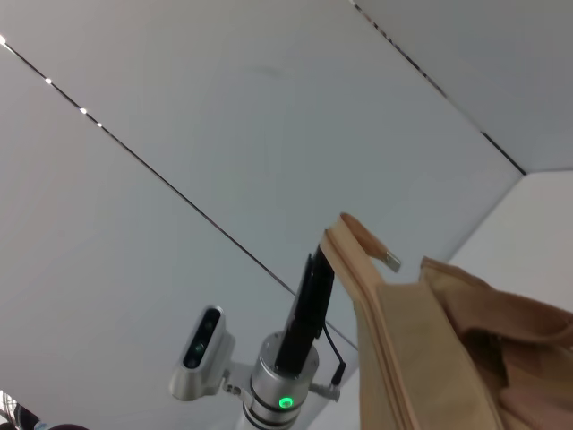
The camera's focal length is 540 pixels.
The camera sees the spot at column 392, row 85 at a depth of 34.9 inches.
The camera sees the spot at column 552, row 25 at a depth of 24.3 inches.
The z-distance from the camera to the spot at column 138, row 348 is 34.5 inches.
The vector from the spot at column 290, row 154 to the spot at column 552, row 25 has a length of 16.2 inches.
The distance between the lens and the spot at column 455, row 210 is 35.8 inches.
The depth of the spot at column 290, row 154 is 34.6 inches.
